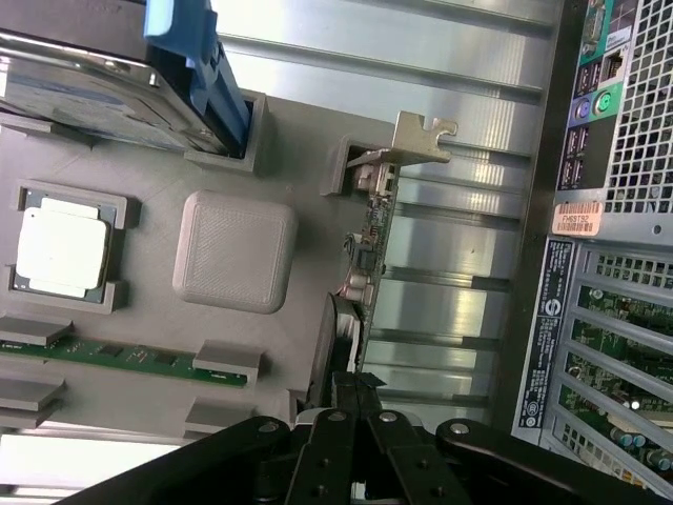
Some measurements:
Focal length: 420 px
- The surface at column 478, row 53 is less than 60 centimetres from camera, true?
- yes
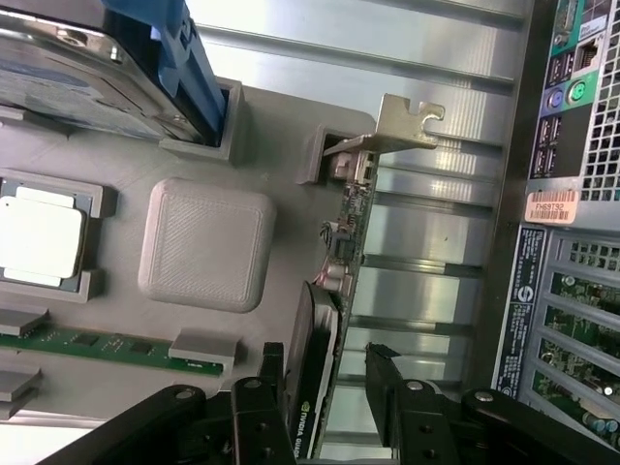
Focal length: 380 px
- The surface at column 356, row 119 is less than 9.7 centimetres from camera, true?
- no
